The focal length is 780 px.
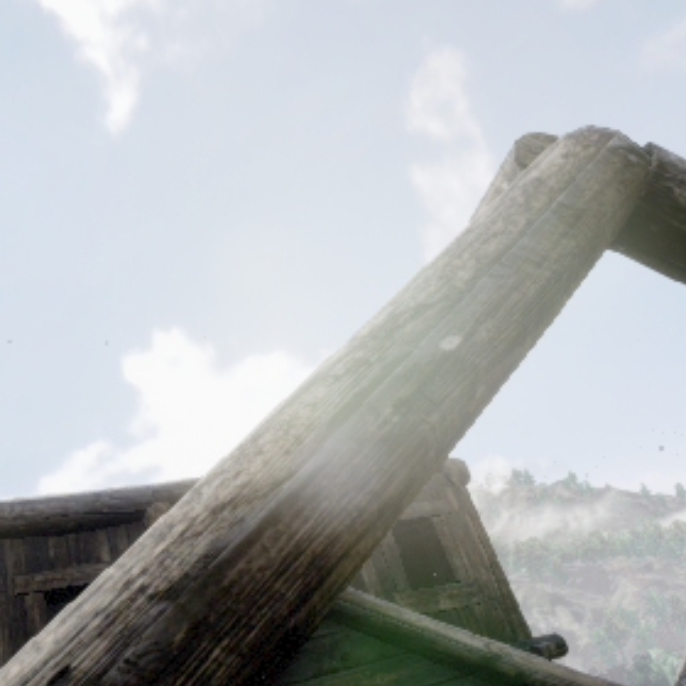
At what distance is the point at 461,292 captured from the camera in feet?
7.63

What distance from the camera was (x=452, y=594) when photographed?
1029 centimetres

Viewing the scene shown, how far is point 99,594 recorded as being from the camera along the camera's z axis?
1.55m

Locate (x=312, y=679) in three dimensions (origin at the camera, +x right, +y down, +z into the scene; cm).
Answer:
(-27, 277, 640)

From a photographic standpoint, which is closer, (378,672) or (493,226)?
(493,226)

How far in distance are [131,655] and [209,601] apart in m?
0.18

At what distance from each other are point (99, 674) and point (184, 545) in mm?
317

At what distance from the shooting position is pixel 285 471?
177 cm

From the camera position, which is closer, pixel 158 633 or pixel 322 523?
pixel 158 633

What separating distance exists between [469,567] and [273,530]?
9.61 m

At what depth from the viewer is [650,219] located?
3264mm

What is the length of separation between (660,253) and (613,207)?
567 mm

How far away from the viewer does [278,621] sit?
5.21 ft

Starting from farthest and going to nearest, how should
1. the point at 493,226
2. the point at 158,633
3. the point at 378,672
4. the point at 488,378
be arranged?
1. the point at 378,672
2. the point at 493,226
3. the point at 488,378
4. the point at 158,633

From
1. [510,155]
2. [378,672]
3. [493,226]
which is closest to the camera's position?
[493,226]

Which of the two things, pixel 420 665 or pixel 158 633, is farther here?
pixel 420 665

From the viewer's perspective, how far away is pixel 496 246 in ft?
8.32

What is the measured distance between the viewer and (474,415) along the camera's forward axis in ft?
7.39

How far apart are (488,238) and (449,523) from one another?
8.91 metres

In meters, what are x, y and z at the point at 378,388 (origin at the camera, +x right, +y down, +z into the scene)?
(0.08, 0.12, 1.99)

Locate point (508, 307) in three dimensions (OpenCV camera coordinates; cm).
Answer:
(48, -10, 236)

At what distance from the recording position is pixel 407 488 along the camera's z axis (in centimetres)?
199

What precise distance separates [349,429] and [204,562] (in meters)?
0.49
